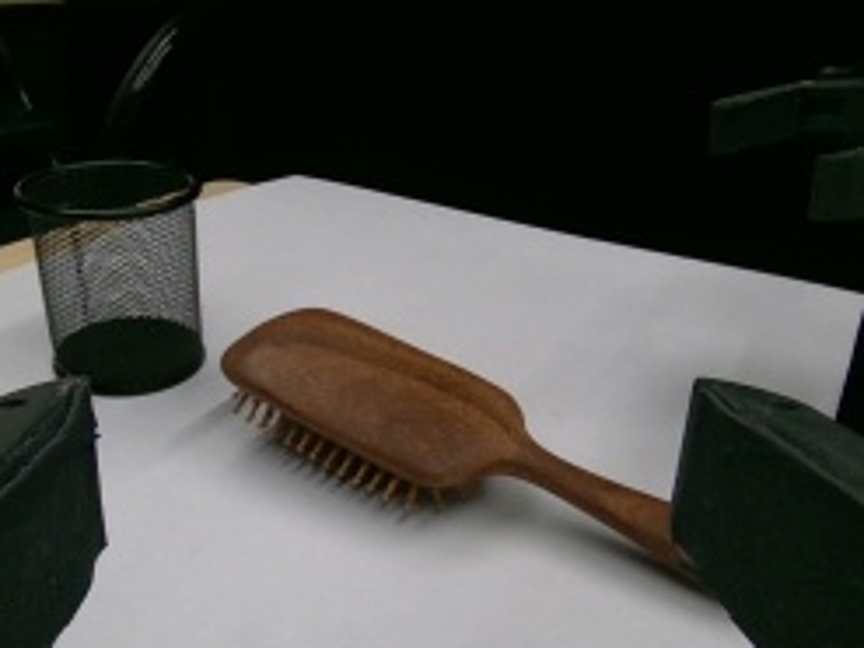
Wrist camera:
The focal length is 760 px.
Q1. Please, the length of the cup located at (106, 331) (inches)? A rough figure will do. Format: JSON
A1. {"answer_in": 5}

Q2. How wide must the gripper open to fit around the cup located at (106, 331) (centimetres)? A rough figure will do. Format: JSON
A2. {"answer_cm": 8}

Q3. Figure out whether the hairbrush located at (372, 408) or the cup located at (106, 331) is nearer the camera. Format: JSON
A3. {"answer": "hairbrush"}

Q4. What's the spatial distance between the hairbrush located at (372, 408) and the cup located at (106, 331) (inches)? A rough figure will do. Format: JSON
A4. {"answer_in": 6}

